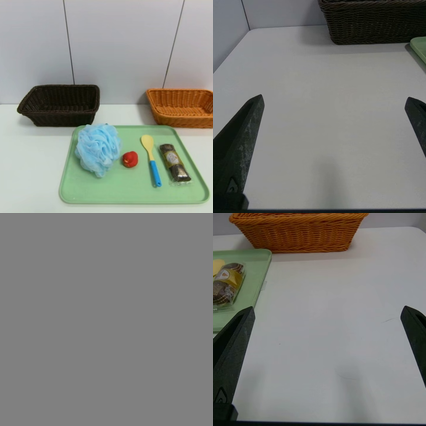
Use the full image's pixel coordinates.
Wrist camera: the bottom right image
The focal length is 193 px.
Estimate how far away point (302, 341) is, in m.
0.25
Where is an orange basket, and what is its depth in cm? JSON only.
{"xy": [297, 234], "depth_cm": 41.1}
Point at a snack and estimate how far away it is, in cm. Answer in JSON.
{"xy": [223, 287], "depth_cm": 29.4}
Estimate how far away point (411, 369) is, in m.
0.21
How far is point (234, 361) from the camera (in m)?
0.09
